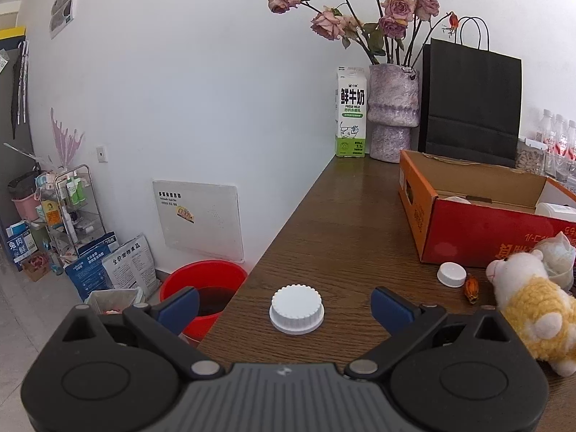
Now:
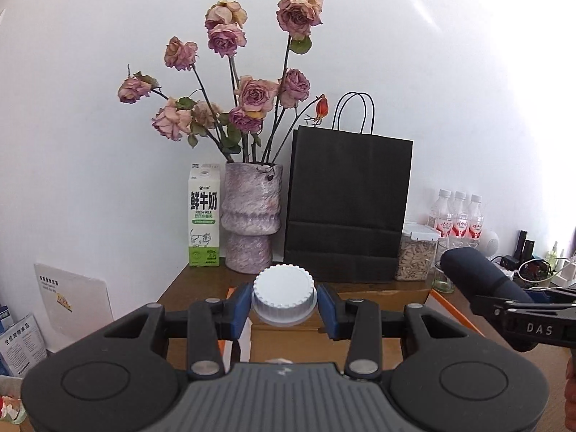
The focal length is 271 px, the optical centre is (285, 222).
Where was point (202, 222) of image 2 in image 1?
[351, 115]
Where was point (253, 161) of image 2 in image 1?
[397, 63]
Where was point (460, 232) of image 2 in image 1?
[561, 151]
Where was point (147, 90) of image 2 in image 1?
[296, 3]
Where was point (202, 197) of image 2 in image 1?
[351, 93]
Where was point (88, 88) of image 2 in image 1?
[213, 13]
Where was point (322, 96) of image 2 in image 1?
[451, 13]
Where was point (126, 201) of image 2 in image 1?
[266, 106]
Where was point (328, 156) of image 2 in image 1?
[457, 64]
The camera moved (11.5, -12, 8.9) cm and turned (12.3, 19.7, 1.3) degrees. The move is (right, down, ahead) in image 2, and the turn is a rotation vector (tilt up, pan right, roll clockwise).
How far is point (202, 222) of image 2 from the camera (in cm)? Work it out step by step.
In image 1: (351, 115)
Lens distortion: too large to triangulate
Estimated depth ≈ 57.4 cm
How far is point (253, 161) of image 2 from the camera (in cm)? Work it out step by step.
In image 1: (397, 63)
Lens distortion: too large to triangulate
Estimated depth ≈ 52.5 cm
